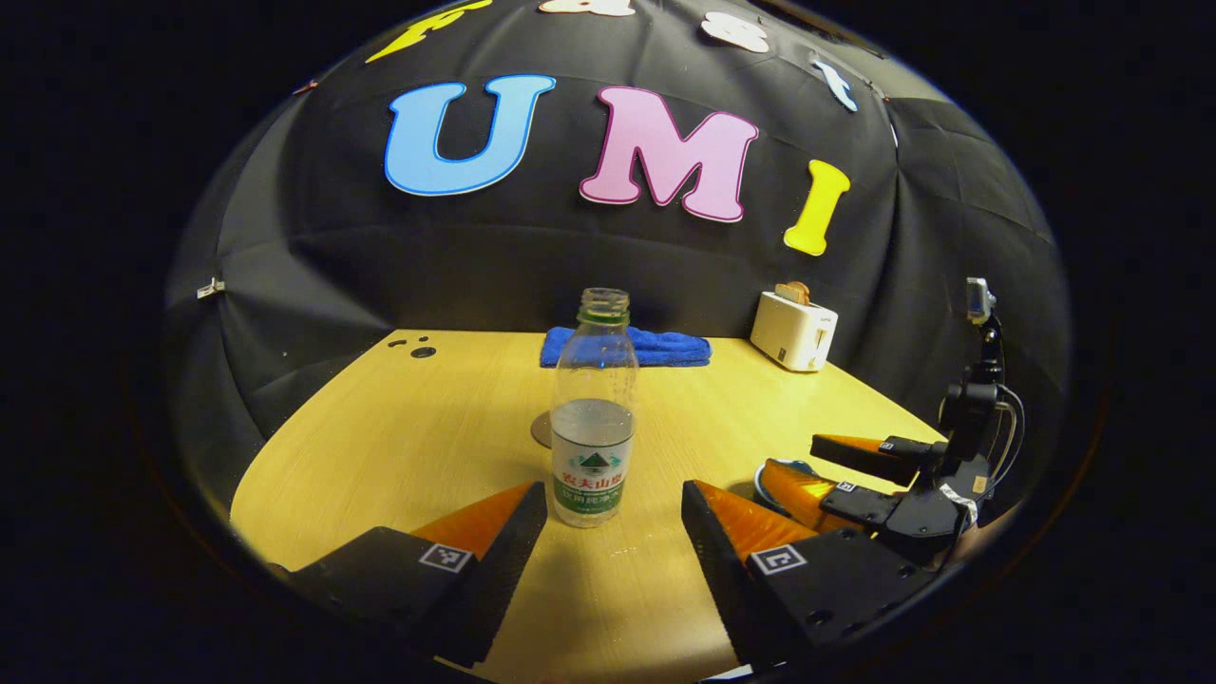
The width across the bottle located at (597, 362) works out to 5 centimetres.
